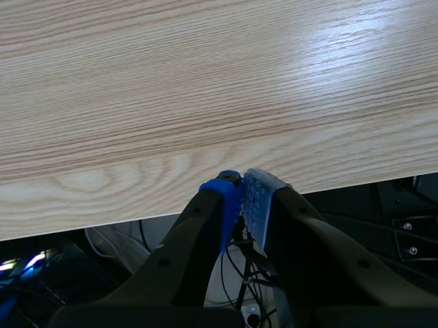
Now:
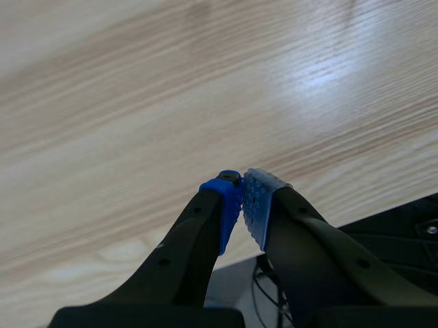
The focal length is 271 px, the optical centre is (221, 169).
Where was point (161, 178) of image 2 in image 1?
[137, 109]
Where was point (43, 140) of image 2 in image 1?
[13, 44]
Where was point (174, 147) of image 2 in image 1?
[157, 78]
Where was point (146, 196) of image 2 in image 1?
[117, 125]
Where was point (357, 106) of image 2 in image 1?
[364, 67]
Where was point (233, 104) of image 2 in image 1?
[230, 41]
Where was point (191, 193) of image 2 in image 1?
[167, 129]
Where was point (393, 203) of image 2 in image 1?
[378, 177]
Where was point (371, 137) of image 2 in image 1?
[371, 104]
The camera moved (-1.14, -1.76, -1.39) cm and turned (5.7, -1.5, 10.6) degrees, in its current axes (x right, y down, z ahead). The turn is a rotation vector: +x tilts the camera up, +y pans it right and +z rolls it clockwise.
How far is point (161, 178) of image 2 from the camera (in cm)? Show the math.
In image 1: (137, 109)
Lens distortion: small
Without the rotation = (137, 109) rotated by (-5.7, 1.5, -10.6) degrees = (139, 152)
Disparity in y = 152 - 178 = -26 px
Pixels from centre = 152 - 169 = -17 px
Depth = (focal length × move down - pixels from centre × move ahead) / disparity = (271 × (-1.76) - (-17) × (-1.39)) / (-26) = (-476.96 - 23.63) / (-26) = -500.59 / (-26) = 19.3 cm
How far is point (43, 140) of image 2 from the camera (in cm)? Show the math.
In image 1: (13, 44)
Lens distortion: small
Without the rotation = (13, 44) rotated by (-5.7, 1.5, -10.6) degrees = (15, 114)
Disparity in x = 15 - 43 = -28 px
Pixels from centre = 15 - 221 = -206 px
Depth = (focal length × move right - pixels from centre × move ahead) / disparity = (271 × (-1.14) - (-206) × (-1.39)) / (-28) = (-308.94 - 286.34) / (-28) = -595.28 / (-28) = 21.3 cm
